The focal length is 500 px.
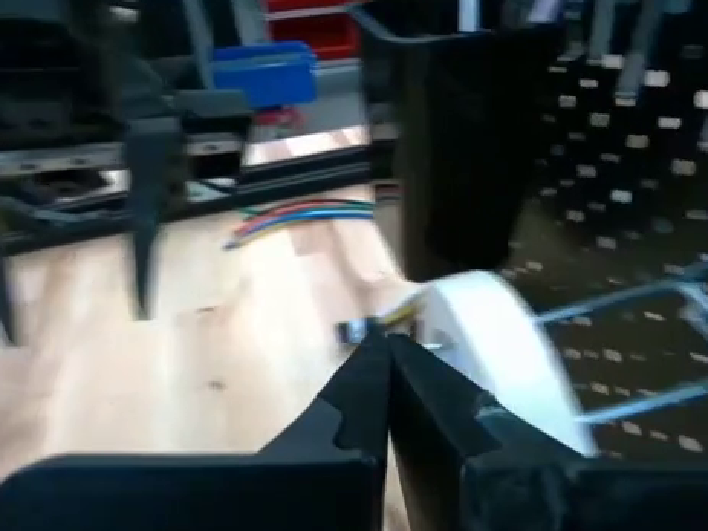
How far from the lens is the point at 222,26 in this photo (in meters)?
3.125

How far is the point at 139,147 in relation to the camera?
0.207 metres

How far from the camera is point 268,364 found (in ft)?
1.315

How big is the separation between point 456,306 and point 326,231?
0.406 metres

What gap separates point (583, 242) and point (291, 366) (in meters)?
0.239

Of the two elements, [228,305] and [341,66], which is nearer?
[228,305]

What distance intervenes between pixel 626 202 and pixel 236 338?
1.042 feet

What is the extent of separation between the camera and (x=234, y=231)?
1.838 ft

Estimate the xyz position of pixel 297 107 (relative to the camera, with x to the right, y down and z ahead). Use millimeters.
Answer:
(-319, -877, 2738)

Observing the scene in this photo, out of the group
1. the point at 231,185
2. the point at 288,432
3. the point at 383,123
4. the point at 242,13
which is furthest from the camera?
the point at 242,13

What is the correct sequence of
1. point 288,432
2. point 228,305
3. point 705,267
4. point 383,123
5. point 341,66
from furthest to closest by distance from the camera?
1. point 341,66
2. point 228,305
3. point 383,123
4. point 705,267
5. point 288,432

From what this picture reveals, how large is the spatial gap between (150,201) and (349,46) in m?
3.467

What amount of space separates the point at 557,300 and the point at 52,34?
10.85 inches

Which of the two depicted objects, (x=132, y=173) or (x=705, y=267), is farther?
(x=132, y=173)

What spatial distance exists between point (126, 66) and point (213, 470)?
22.4cm

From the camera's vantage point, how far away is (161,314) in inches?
18.04

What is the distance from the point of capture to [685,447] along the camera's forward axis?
0.213 metres

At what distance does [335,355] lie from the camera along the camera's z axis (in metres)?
0.404

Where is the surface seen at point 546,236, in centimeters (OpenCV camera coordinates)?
(11.1, -1.7, 28.8)

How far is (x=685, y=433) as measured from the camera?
0.693 ft

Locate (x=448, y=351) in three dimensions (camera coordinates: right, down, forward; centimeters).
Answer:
(3.0, 2.7, 15.9)

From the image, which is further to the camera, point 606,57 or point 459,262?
point 459,262

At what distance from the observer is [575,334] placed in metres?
0.280
